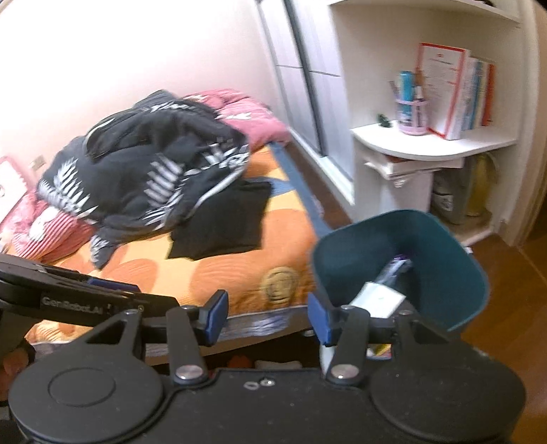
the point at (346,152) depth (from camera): 1.04 meters
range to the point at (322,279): 0.42 meters
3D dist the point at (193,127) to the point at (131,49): 1.29 meters
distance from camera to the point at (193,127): 0.61 meters
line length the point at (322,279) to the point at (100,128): 0.71 meters
